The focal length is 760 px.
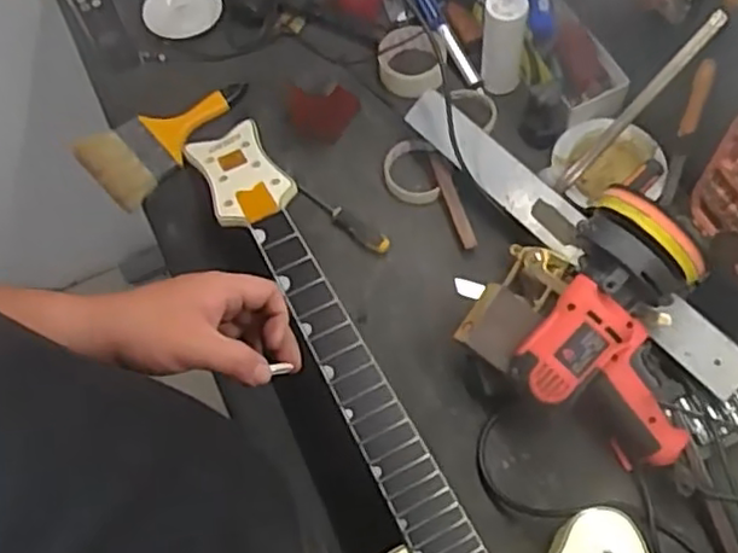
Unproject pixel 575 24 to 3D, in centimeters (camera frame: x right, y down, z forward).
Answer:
(27.1, -33.0, 97.4)

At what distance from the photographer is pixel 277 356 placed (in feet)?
1.881

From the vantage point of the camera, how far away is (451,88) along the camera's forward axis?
97.3cm

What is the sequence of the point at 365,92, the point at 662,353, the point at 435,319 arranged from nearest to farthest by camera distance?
1. the point at 662,353
2. the point at 435,319
3. the point at 365,92

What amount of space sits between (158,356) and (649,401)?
464mm

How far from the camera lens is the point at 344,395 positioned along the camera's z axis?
0.720 meters

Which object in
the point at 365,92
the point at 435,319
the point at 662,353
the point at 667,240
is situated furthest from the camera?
the point at 365,92

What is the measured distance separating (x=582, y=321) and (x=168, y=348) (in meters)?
0.390

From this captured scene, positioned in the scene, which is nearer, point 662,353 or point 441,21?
point 662,353

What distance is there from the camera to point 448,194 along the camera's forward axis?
90.7 cm

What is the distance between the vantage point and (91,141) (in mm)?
944

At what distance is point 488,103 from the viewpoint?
97.0 cm

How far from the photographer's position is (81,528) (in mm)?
308

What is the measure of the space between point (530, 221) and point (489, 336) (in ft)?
0.541

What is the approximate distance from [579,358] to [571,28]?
0.490 metres

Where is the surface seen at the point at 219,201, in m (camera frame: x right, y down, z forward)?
(-0.170, -0.086, 0.876)

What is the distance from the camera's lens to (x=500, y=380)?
2.578 ft

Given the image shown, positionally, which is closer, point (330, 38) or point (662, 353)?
point (662, 353)

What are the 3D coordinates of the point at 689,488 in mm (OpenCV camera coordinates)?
(305, 202, 704)

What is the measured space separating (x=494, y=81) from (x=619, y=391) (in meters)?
0.446

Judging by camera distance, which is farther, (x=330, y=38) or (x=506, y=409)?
(x=330, y=38)

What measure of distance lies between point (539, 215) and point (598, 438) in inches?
9.77

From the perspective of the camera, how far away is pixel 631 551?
634mm
